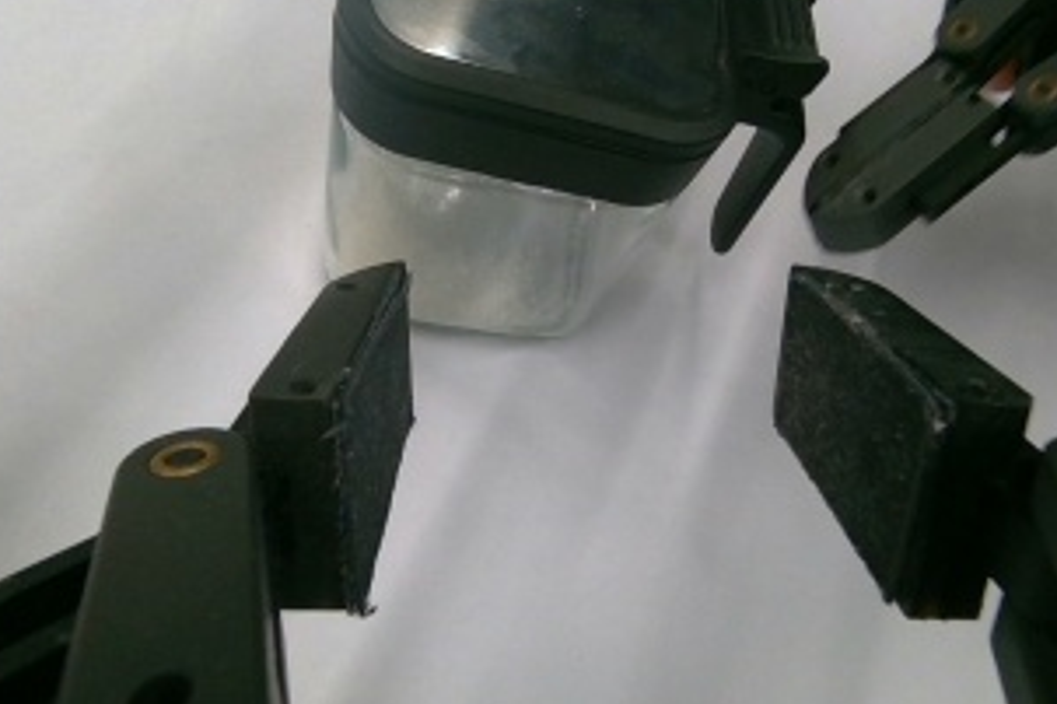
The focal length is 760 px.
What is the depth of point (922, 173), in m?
0.152
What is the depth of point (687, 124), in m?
0.133
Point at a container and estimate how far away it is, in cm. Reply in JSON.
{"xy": [561, 50], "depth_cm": 13.3}
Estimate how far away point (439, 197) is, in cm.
15.2
